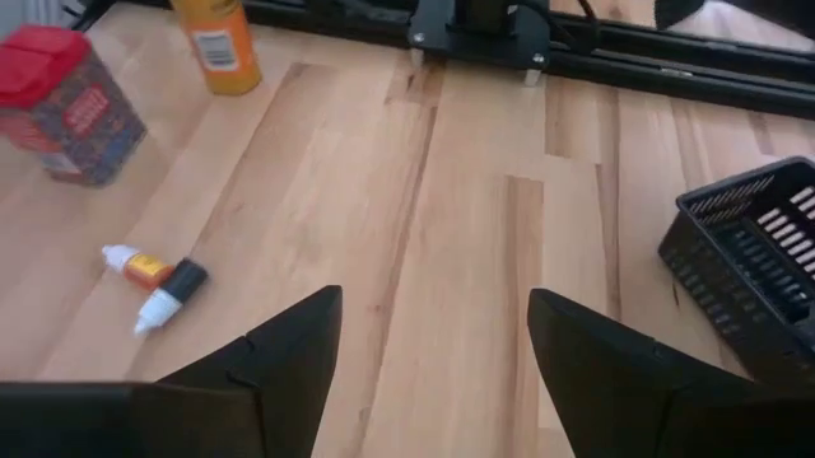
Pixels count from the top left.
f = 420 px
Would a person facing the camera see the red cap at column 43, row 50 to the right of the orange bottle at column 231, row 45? yes
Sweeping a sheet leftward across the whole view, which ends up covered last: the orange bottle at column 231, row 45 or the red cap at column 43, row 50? the red cap
